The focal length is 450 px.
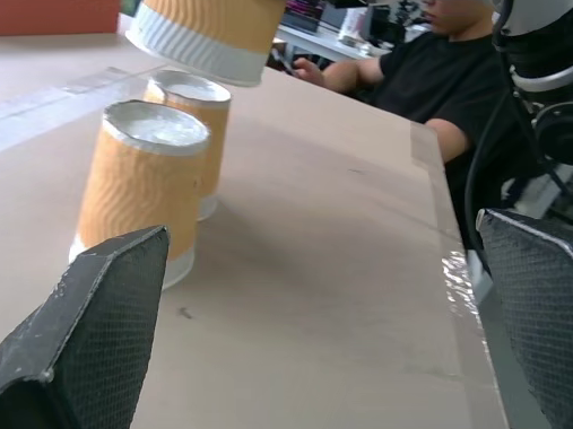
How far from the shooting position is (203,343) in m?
0.21

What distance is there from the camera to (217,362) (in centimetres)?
20.4

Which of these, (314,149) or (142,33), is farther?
(314,149)

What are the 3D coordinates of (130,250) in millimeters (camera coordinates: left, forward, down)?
(28, 79, 6)

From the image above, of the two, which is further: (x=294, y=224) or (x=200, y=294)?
(x=294, y=224)

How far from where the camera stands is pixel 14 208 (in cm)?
25.3

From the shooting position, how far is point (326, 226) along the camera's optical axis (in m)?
0.35

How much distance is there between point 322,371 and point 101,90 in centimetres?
36.1

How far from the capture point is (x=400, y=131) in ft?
2.14

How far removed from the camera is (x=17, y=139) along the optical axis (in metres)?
0.32

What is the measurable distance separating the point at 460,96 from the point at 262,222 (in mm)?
708

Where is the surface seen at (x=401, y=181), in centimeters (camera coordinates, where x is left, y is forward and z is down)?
(-12.3, 47.9, -3.6)

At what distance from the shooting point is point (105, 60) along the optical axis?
52.2 centimetres

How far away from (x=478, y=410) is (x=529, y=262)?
0.601 ft

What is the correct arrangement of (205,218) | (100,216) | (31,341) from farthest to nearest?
(205,218) > (100,216) > (31,341)

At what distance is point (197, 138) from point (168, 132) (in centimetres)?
1.4

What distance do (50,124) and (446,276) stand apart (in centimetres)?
33.2

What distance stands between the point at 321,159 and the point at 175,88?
0.21 meters

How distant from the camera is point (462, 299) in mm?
316

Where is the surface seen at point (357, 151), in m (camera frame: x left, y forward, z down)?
(-0.082, 0.515, -0.072)

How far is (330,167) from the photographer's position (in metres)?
0.45

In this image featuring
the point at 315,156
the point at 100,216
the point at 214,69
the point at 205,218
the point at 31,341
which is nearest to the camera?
the point at 31,341
